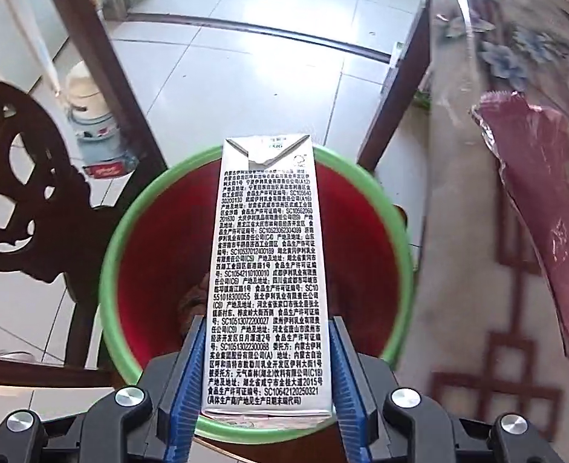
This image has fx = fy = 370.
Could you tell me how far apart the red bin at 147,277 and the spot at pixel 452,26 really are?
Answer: About 16.0 inches
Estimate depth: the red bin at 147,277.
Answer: About 13.2 inches
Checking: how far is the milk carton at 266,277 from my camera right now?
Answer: About 4.6 inches
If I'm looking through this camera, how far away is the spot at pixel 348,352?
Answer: About 3.8 inches
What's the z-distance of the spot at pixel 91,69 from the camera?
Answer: About 14.0 inches
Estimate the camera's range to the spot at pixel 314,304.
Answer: About 4.4 inches
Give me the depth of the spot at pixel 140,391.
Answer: About 3.0 inches
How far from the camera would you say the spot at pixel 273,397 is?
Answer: About 3.9 inches
